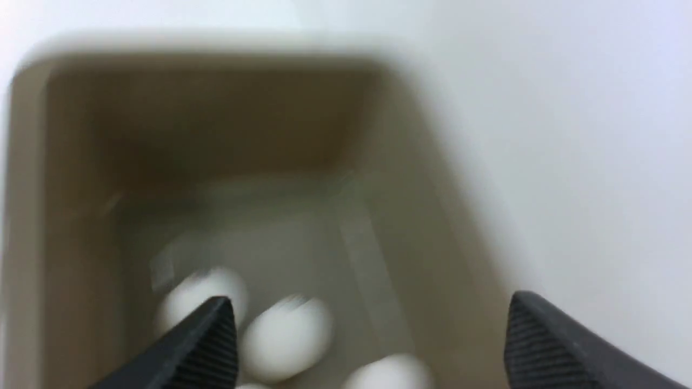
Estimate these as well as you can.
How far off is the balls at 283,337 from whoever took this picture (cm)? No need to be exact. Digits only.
27
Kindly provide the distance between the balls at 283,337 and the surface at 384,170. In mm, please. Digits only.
120
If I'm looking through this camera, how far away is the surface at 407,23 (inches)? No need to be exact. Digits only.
17
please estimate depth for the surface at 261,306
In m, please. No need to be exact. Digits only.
0.32
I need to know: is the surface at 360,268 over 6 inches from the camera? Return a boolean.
True
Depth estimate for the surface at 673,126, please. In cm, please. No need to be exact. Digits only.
29
